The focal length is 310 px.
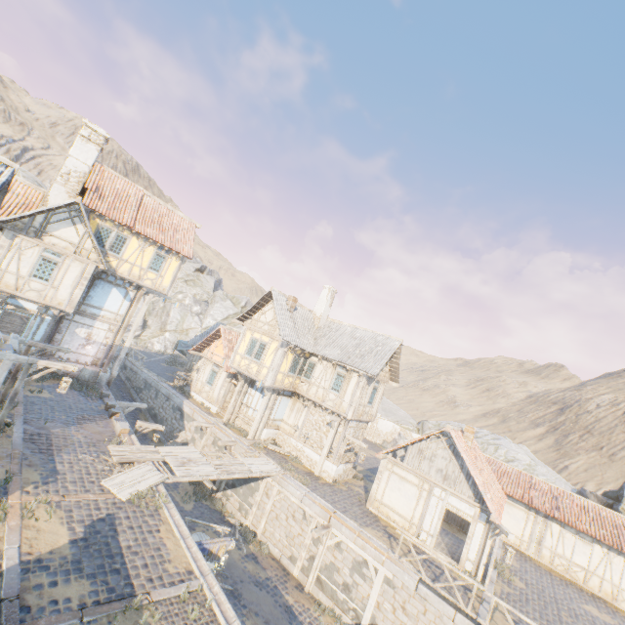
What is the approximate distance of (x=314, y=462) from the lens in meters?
20.1

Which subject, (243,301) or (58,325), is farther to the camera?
(243,301)

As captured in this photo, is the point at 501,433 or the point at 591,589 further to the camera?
the point at 501,433

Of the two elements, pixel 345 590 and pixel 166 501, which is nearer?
pixel 166 501

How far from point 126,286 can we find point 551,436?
239 ft

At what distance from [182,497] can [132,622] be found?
11594 millimetres

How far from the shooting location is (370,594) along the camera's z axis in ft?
43.0

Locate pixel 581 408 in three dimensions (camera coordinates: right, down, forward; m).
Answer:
(54.19, 19.37, 62.94)

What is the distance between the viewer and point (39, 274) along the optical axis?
55.2ft

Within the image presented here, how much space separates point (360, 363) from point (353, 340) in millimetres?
2536

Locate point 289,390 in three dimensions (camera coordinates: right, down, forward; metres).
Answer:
(-1.58, 5.34, 21.48)

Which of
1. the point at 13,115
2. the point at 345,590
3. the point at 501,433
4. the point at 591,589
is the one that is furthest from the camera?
the point at 13,115

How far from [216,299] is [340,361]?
4211cm

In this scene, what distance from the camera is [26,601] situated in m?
6.39

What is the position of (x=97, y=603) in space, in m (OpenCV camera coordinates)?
(-4.75, 6.40, 6.89)

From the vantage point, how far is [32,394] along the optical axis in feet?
50.4

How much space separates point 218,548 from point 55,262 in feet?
54.7

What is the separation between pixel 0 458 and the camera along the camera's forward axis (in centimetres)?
1012

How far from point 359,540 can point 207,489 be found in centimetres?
1008

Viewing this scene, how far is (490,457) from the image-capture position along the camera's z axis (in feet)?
82.9

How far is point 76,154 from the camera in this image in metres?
18.7

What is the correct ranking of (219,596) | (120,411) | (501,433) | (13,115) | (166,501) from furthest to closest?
(13,115), (501,433), (120,411), (166,501), (219,596)

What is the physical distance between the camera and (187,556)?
916cm
